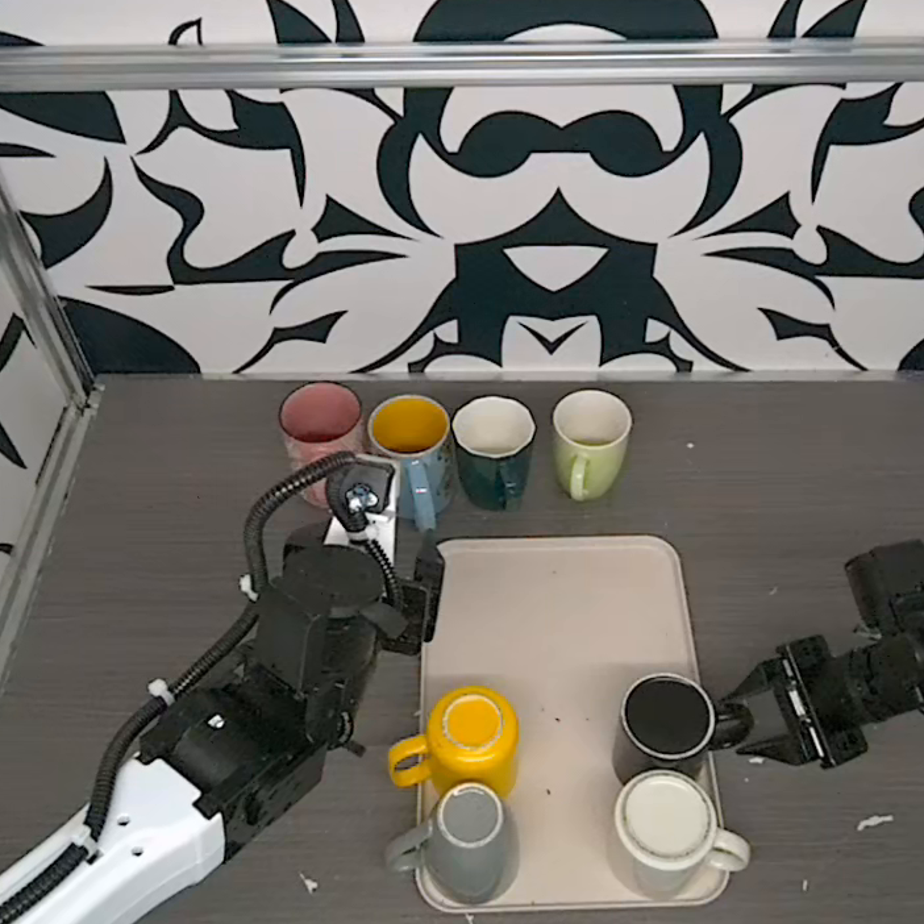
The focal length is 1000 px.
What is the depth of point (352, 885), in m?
0.851
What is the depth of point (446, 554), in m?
1.057
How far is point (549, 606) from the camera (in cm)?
101.9
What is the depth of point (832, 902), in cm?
83.8
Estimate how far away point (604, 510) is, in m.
1.109
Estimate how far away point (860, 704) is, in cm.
76.6
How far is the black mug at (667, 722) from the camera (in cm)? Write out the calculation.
Opposite edges: (659, 772), (675, 672)
Real size ~ 8.7 cm
Size in pixels = sqrt((675 - 659)**2 + (772 - 672)**2) = 101 px
Distance = focal length * real size / size in pixels = 1000 * 8.7 / 101 = 86.1 cm
